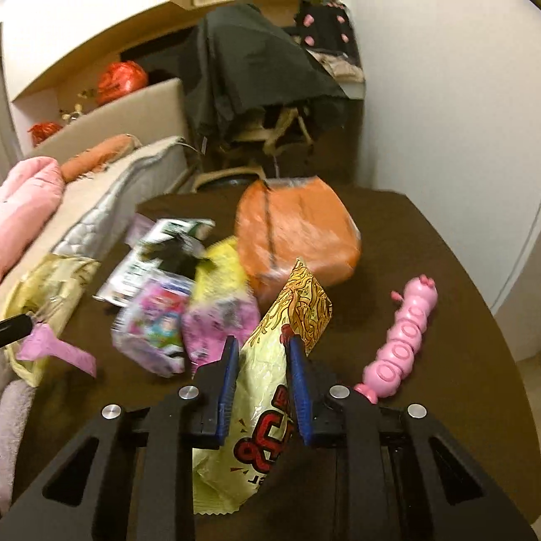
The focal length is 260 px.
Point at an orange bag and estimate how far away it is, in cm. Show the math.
Position in the image: (284, 220)
Edges: (238, 252), (349, 214)
Span in pixels = sqrt((349 - 238)^2 + (252 - 214)^2) = 117 px
Actual span: about 11.3 cm
Distance = focal length * actual span / span in pixels = 260 * 11.3 / 117 = 25.1 cm
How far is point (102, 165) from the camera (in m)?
0.92
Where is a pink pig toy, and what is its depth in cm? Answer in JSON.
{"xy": [382, 376], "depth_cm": 17.2}
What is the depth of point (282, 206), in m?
0.25
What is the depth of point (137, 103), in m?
1.01
